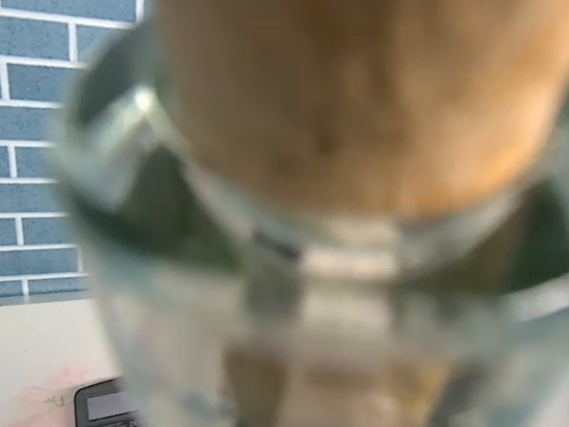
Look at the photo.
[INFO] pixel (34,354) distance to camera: 56 centimeters
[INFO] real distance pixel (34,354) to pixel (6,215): 14 centimeters
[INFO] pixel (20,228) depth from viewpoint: 60 centimeters
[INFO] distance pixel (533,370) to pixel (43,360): 55 centimeters
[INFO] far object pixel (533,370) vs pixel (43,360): pixel (43,360)
